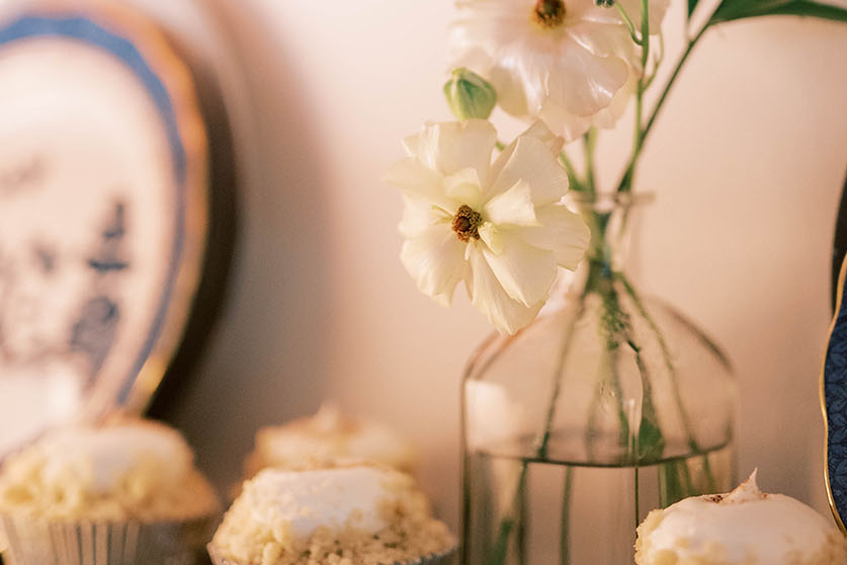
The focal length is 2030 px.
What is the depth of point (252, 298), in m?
0.757
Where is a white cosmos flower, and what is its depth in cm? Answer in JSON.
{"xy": [556, 45], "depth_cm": 59.5}
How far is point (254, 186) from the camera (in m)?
0.759
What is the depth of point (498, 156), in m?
0.578
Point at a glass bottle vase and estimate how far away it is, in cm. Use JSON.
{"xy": [584, 452], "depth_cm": 60.2}
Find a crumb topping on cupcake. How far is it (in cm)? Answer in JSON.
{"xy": [735, 558], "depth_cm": 53.6}
